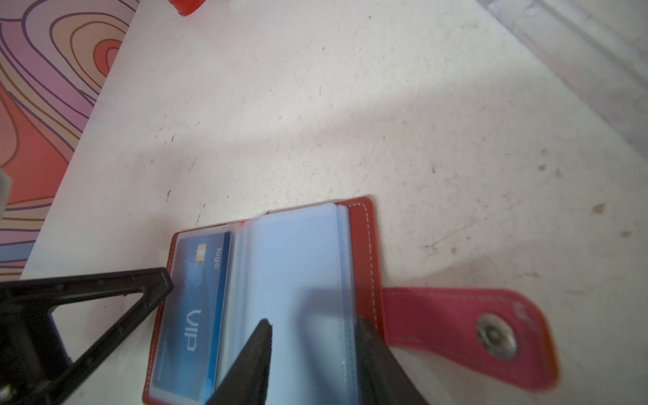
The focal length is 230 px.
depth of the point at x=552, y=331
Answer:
Close to 7.6 cm.
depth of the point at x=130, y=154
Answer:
Close to 27.7 cm.
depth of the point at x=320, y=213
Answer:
Close to 12.0 cm.
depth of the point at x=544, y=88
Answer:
Close to 9.6 cm.
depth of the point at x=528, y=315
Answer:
Close to 7.9 cm.
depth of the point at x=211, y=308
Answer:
Close to 13.5 cm.
